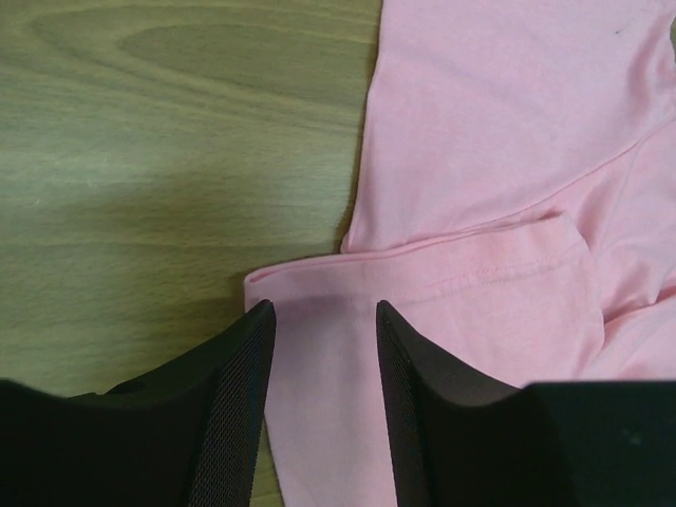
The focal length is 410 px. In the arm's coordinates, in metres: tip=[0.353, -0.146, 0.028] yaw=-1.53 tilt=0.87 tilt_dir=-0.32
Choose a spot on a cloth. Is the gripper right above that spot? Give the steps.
Cloth: at (423, 285)
Spot straight below the gripper: (310, 296)
Error right in the image ≈ 0.051 m
Error up in the image ≈ 0.001 m
Image right, in the arm's axes = (cos(yaw), sin(yaw)) = (cos(-1.53), sin(-1.53)) = (0.041, -0.999)
Image up, in the arm's axes = (-sin(yaw), cos(yaw)) = (0.999, 0.041)
Move = error right × image right + error up × image up = 0.051 × (0.041, -0.999) + 0.001 × (0.999, 0.041) = (0.003, -0.051) m
Goal = tip + move = (0.353, -0.146) + (0.003, -0.051) = (0.356, -0.197) m
Length of the move = √(0.003² + (-0.051)²) = 0.051 m
Lined up (within 0.02 m)? 0.051 ≥ 0.02, so no
